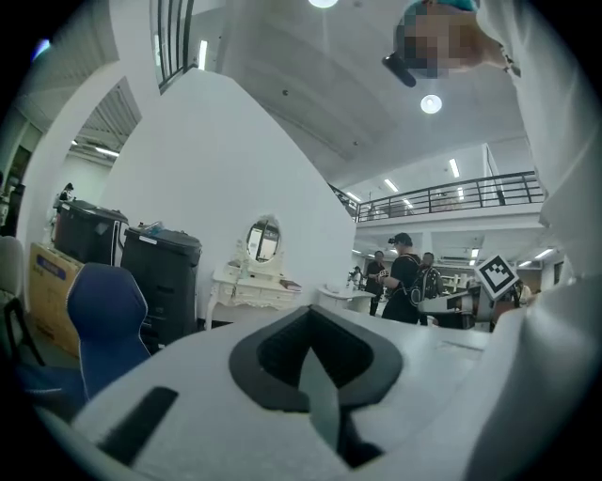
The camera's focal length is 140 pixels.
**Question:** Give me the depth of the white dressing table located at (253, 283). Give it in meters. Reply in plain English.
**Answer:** The white dressing table located at (253, 283) appears at a camera distance of 1.449 meters.

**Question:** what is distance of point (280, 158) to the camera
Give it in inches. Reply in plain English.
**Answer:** The range from the camera to point (280, 158) is 76.6 inches.

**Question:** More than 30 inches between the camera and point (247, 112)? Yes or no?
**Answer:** yes

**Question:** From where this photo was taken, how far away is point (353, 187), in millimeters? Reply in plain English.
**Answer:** The estimated depth of point (353, 187) from the camera is 6403 millimeters.

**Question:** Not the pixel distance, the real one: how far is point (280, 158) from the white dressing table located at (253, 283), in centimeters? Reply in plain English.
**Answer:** distance from point (280, 158) to the white dressing table located at (253, 283) is roughly 176.7 centimeters

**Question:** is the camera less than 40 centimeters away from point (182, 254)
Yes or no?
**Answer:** no

